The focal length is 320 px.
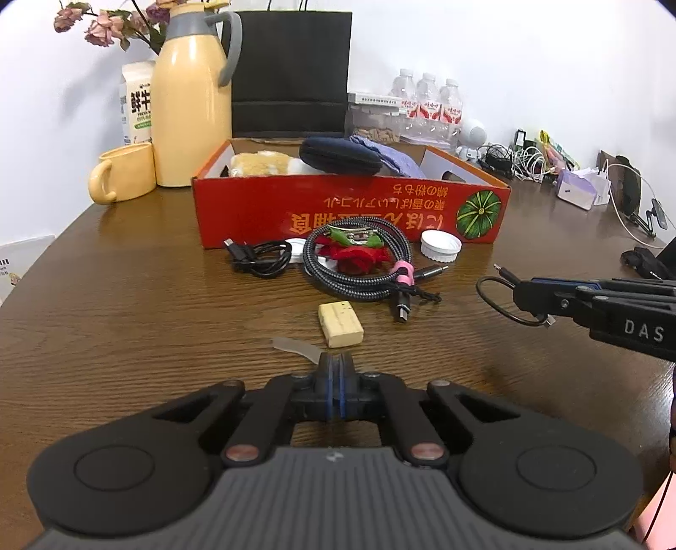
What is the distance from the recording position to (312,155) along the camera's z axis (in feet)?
0.81

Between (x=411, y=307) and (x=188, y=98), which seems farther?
(x=188, y=98)

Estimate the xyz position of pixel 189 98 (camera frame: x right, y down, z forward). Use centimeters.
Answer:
(-21.9, -27.3, 37.4)

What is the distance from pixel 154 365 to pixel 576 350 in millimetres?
309

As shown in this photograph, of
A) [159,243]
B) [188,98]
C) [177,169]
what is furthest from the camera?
[177,169]

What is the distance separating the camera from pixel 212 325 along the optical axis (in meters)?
0.20

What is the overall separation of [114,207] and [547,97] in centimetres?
116.1

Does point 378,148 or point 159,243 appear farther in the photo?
point 378,148

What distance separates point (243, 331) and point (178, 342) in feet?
0.15

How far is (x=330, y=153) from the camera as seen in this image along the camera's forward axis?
0.24 metres

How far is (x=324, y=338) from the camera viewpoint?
0.20 meters

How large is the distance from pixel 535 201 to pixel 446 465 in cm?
67.0

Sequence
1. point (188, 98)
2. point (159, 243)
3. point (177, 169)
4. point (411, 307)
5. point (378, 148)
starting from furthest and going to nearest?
point (177, 169) → point (188, 98) → point (378, 148) → point (159, 243) → point (411, 307)

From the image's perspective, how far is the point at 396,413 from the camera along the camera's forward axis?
0.08m

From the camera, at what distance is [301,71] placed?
50.9 cm

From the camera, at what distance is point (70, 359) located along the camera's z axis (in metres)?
0.16

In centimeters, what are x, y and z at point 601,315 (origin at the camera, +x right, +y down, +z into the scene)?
(14.2, 1.8, 12.4)

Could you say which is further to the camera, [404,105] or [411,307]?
[404,105]

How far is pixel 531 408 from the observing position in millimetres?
156

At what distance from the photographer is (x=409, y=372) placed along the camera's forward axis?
18.1 centimetres

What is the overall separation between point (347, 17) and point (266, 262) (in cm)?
53.5

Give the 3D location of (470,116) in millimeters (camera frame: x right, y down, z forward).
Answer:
(367, -456, 726)

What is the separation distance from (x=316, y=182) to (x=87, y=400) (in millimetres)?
242
